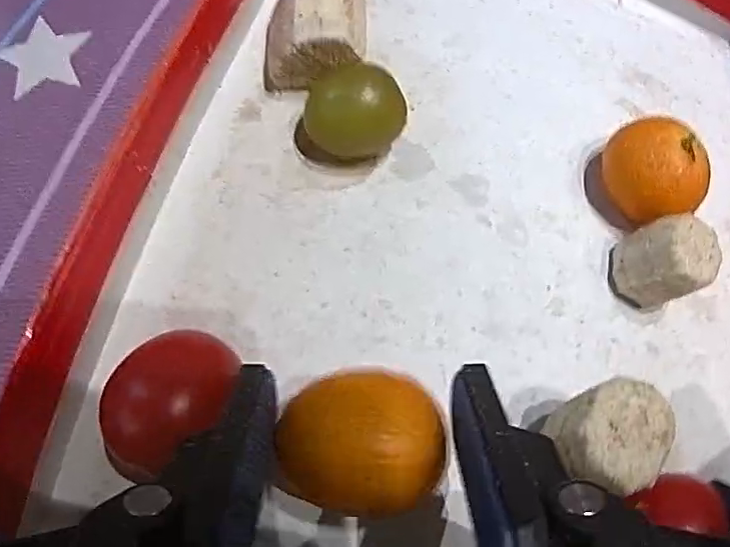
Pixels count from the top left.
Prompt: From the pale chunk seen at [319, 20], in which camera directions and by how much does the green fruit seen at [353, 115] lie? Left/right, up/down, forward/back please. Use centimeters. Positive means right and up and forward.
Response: [0.9, -2.7, -0.2]

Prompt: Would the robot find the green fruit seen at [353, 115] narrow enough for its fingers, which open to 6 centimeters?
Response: yes

